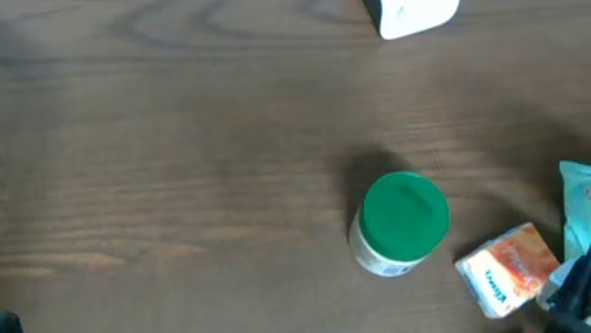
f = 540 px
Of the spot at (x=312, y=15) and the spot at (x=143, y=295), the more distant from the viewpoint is the spot at (x=312, y=15).
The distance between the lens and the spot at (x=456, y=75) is 56 cm.
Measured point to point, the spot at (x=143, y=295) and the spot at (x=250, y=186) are 14 cm apart.
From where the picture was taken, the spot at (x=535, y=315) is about 47 cm away.
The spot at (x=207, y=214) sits 49 cm from the camera.
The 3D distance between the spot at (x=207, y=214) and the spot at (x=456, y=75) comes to 29 cm.
